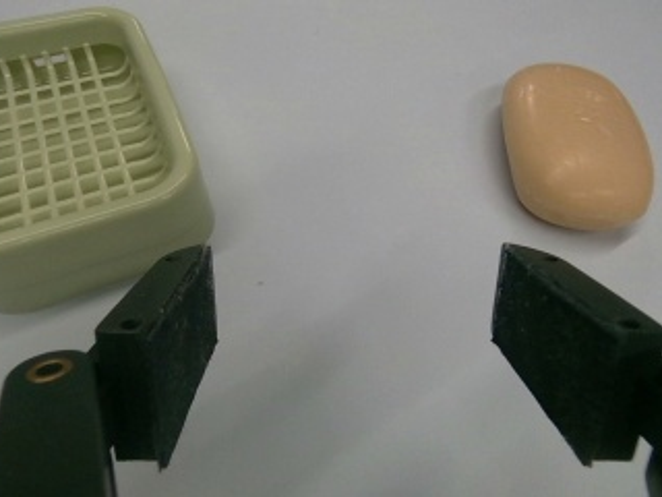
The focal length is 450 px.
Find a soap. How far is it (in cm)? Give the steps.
Pixel: (580, 145)
Edge pixels: (505, 147), (648, 147)
Apparent span = 648 - 505 = 143 px
Actual span ≈ 5.5 cm
Distance from the camera = focal length * actual span / apparent span = 450 * 5.5 / 143 = 17.3 cm
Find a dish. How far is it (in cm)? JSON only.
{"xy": [56, 145], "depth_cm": 17.1}
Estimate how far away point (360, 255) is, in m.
0.169
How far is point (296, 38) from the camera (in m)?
0.247
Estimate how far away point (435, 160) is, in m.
0.200
